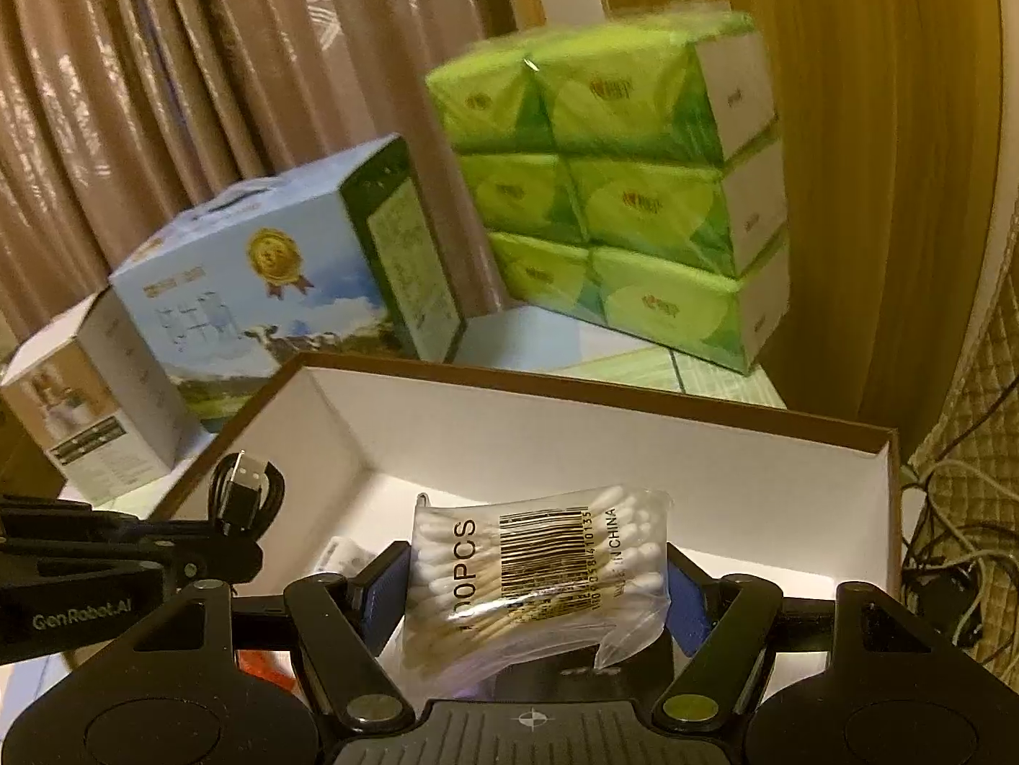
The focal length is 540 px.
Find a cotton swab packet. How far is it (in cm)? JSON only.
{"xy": [506, 583], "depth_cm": 12.1}
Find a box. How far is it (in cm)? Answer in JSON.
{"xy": [318, 257], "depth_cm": 33.9}
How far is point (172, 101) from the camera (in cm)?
89.8
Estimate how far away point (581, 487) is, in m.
0.29
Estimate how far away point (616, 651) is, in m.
0.12
